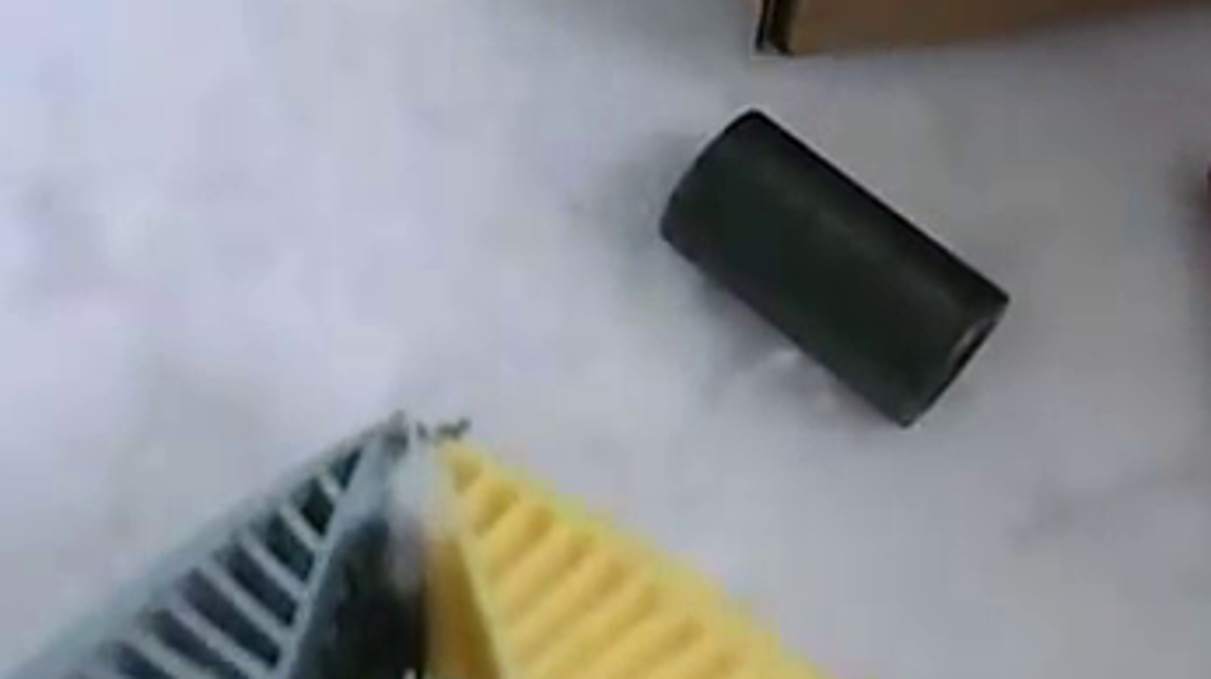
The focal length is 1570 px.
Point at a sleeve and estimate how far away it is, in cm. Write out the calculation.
Pixel: (831, 267)
Endpoints: (690, 164), (962, 368)
Apparent size = √((962 − 690)² + (368 − 164)²) = 340 px
Actual size ≈ 3.7 cm
Depth = focal length × actual size ÷ apparent size = 1570 × 3.7 ÷ 340 = 17.1 cm
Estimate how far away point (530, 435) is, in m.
0.182
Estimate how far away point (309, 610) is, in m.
0.104
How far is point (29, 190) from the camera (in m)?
0.204
